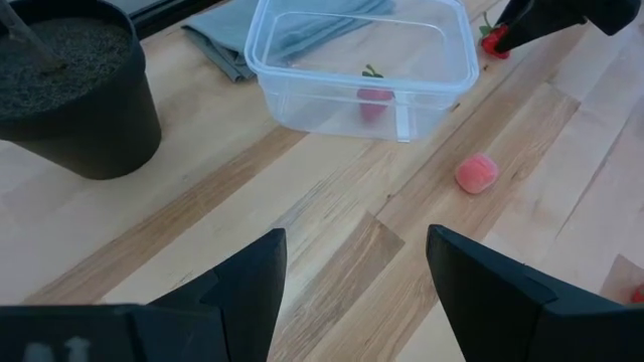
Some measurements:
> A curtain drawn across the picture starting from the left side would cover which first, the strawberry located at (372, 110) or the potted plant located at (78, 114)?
the potted plant
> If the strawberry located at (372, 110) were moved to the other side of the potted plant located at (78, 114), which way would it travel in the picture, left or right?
left
